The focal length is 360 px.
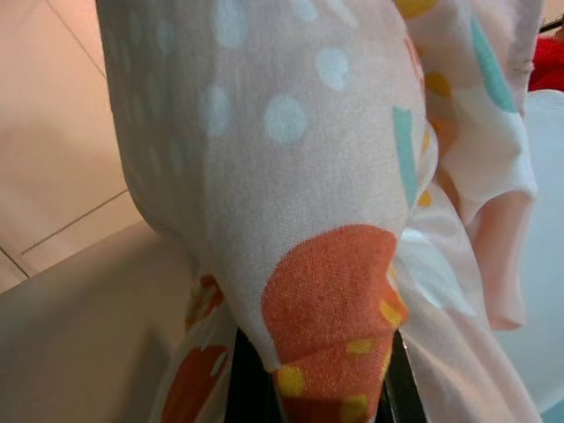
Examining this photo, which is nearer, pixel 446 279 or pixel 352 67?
pixel 352 67

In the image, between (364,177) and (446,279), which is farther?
(446,279)

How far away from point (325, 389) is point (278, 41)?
0.194ft

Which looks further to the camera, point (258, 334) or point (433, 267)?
point (433, 267)

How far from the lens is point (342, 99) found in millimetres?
62

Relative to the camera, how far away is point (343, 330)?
5.7 centimetres

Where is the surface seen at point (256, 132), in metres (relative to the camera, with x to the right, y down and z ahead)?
(-0.005, -0.013, 0.062)

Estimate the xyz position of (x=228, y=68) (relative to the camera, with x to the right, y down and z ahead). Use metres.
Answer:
(-0.010, -0.025, 0.064)

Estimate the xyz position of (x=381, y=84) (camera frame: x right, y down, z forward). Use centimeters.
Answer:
(1.8, -2.3, 6.7)

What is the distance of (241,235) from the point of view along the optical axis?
0.198ft

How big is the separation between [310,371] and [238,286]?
0.02m

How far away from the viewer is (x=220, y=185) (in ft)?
0.20

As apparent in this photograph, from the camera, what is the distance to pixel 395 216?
62 millimetres

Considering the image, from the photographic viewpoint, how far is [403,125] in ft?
0.22

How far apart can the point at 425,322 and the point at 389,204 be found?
0.06m

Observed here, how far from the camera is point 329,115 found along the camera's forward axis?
0.201 ft

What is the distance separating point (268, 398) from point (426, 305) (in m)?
0.06

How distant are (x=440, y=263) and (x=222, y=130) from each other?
91mm

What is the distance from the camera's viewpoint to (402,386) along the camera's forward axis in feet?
0.21

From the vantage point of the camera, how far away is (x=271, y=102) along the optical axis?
2.44 inches
